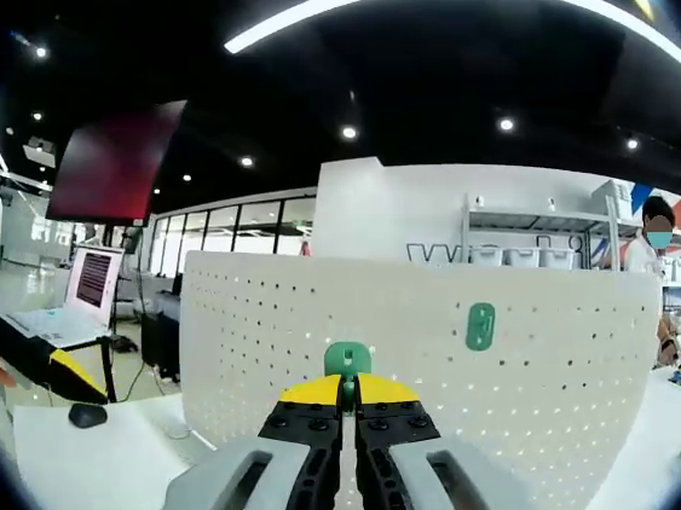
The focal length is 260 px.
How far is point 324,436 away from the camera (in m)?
0.059

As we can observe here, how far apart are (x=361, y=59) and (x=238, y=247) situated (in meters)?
3.649

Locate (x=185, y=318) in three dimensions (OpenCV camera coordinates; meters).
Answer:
(-0.283, 0.114, 0.394)

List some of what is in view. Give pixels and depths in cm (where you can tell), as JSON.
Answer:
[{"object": "laptop", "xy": [88, 288]}, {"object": "green mounting plate", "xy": [480, 326], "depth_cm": 20.1}, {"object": "mouse", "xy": [86, 416]}, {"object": "curved white pegboard", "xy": [538, 369], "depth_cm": 16.7}]

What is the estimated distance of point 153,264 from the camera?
482.2 cm

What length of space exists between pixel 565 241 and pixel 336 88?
111.15 inches

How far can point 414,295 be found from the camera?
0.234 meters

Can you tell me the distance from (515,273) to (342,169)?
9.978 feet

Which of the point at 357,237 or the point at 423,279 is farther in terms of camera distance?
the point at 357,237

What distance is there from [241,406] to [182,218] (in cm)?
596.0

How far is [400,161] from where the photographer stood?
114.63 inches

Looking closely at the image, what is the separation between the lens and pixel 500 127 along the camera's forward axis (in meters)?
1.992

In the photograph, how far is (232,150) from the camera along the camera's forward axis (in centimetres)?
323.8

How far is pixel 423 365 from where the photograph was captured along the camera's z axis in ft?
0.716

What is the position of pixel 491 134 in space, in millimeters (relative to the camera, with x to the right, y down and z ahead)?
(1573, -1273, 2126)

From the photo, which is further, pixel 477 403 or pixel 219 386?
pixel 219 386

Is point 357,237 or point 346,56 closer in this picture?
point 346,56

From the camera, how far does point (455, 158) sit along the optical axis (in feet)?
8.606
